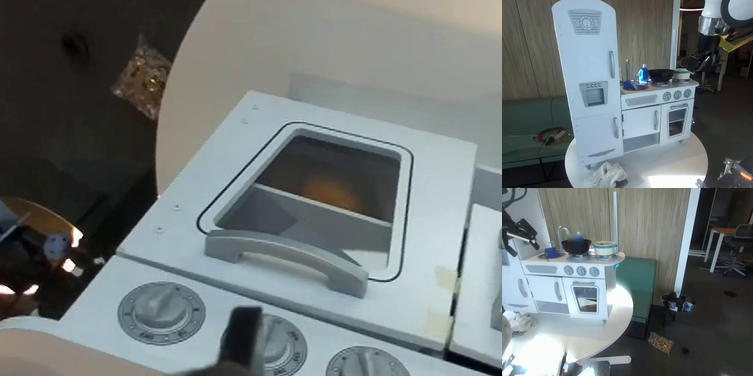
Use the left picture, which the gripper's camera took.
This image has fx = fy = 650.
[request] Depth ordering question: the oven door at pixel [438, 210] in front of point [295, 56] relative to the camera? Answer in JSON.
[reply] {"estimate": true}
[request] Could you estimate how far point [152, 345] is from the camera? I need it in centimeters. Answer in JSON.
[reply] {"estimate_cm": 41.6}
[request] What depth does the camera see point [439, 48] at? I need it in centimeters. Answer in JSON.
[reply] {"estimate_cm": 67.8}
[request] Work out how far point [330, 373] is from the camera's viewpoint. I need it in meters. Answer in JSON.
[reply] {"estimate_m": 0.406}
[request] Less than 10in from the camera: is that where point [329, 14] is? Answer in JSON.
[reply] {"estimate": false}
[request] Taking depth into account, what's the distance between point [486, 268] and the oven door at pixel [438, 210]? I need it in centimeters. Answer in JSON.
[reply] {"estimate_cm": 8.1}
